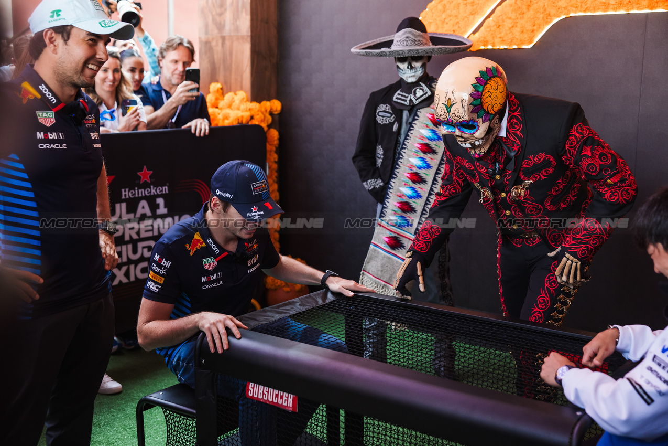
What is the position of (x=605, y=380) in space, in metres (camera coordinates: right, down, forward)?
(0.44, 0.26, 0.94)

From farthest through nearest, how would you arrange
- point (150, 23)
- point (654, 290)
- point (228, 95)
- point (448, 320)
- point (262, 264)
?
point (150, 23) > point (228, 95) > point (654, 290) > point (262, 264) > point (448, 320)

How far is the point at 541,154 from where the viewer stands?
1792 mm

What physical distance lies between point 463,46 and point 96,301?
2177mm

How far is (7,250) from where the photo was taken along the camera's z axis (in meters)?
1.55

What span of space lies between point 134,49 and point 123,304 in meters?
1.57

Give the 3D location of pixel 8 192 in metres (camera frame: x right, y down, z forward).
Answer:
(-0.86, -0.08, 1.53)

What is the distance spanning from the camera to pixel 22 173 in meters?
1.53

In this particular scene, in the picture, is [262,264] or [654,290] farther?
[654,290]

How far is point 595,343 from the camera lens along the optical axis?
3.82 feet

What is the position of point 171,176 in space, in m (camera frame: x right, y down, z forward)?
(-0.89, -0.26, 3.18)

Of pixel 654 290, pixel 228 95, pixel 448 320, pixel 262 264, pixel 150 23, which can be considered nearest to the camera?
pixel 448 320

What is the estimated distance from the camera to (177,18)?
6348 mm

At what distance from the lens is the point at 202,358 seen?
128 cm

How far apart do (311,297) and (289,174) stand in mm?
2732

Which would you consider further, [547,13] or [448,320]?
[547,13]

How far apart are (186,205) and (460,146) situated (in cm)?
186

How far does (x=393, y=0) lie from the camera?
357 centimetres

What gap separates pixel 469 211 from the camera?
136 inches

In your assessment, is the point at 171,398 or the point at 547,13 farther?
the point at 547,13

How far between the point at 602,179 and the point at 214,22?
3034mm

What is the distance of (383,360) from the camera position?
4.43ft

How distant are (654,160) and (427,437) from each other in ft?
7.48
